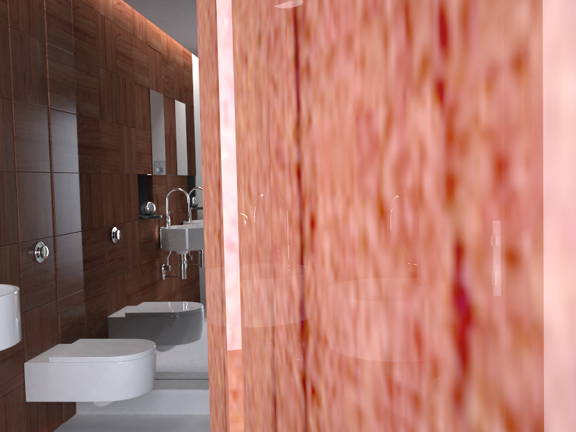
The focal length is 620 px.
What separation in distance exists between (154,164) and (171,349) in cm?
101

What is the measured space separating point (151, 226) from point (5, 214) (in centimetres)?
82

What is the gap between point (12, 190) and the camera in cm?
276

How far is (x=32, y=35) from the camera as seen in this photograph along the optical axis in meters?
2.94

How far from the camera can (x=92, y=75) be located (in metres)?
3.36

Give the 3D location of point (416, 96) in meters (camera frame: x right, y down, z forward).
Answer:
(0.05, -0.04, 0.22)

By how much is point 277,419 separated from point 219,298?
16 cm

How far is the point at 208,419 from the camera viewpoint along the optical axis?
3.16 metres

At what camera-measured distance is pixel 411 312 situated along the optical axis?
9.2 inches

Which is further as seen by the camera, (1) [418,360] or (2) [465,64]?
(1) [418,360]

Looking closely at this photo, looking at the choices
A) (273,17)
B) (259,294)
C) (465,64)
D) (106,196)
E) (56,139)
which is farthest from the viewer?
(106,196)

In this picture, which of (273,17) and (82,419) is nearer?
(273,17)

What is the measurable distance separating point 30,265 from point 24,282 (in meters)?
0.09

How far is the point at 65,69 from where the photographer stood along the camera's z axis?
3.26 m

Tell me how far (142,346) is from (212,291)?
8.24 feet

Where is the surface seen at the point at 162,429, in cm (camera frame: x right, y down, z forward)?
(-61, 105, 305)

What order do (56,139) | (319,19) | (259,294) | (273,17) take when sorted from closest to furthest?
(319,19) → (273,17) → (259,294) → (56,139)

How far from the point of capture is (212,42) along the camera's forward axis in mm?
524

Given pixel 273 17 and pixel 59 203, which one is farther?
pixel 59 203

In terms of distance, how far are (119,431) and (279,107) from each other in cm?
301

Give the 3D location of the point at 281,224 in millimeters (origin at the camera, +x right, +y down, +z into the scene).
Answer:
(-4, 5, 380)

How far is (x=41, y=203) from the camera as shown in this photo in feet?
9.85

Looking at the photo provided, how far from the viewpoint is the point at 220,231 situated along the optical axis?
52 centimetres
